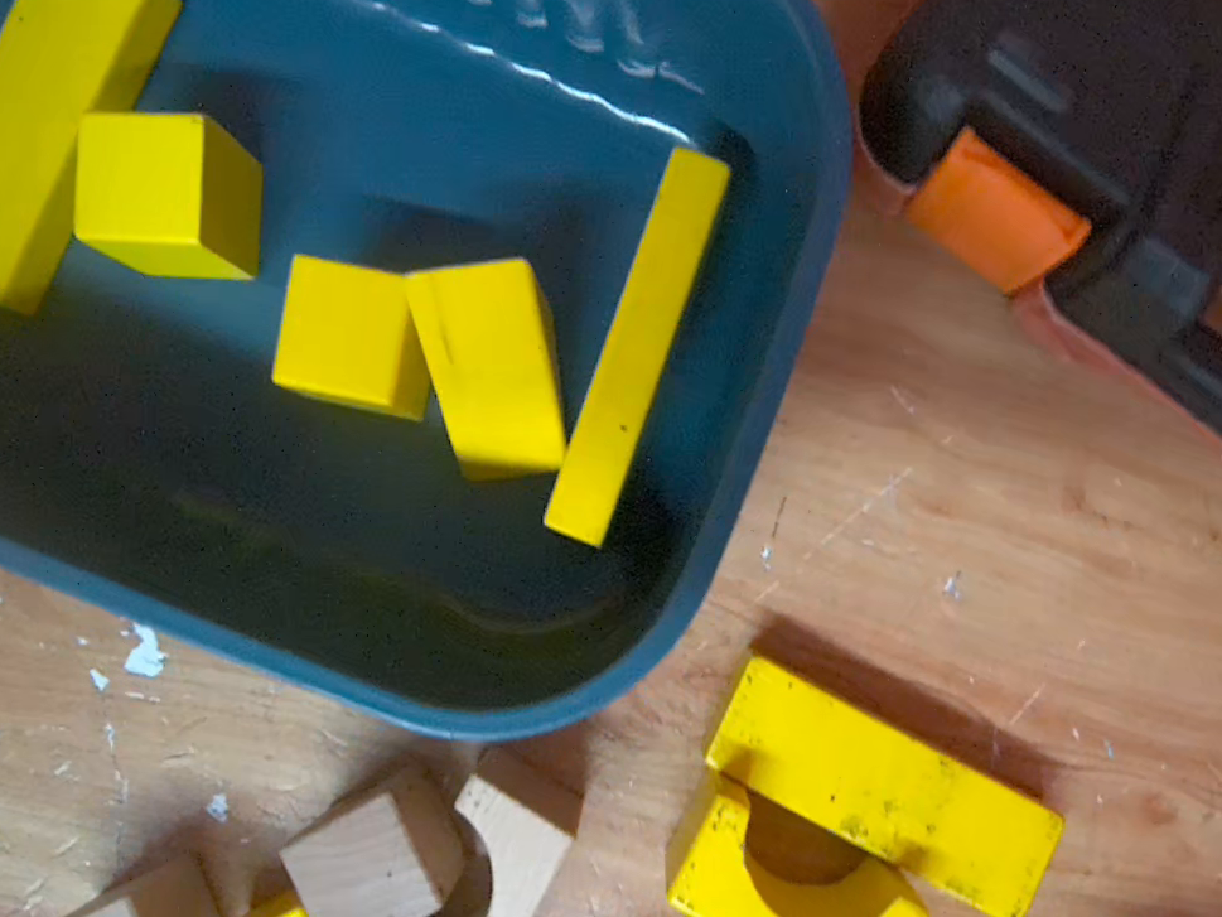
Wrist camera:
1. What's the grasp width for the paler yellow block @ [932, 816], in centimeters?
2.9 centimeters.
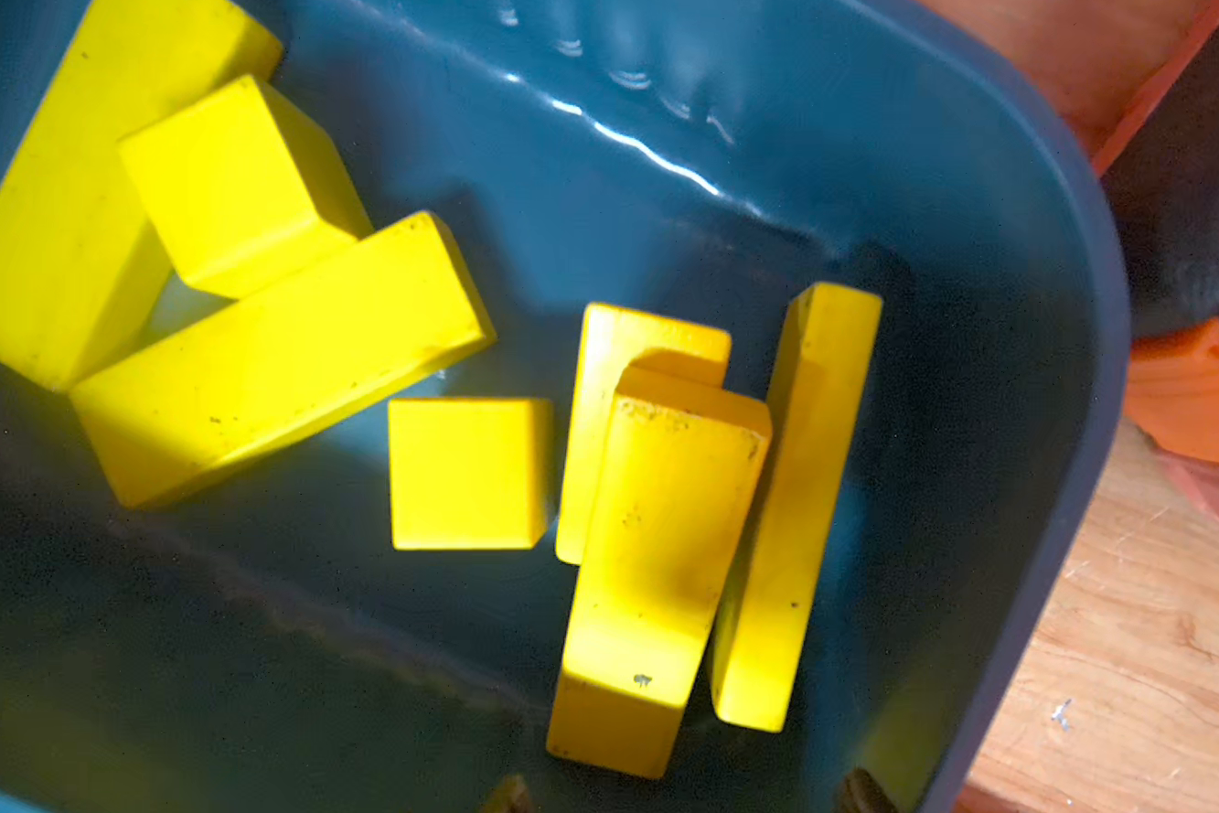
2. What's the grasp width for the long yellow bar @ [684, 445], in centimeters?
2.8 centimeters.
